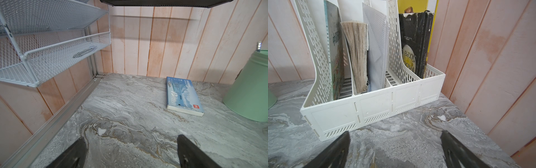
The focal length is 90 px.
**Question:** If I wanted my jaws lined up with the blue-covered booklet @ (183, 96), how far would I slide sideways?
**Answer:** Should be 175 mm to the right.

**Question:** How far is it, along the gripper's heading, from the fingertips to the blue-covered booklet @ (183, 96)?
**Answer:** 204 mm along the approach axis.

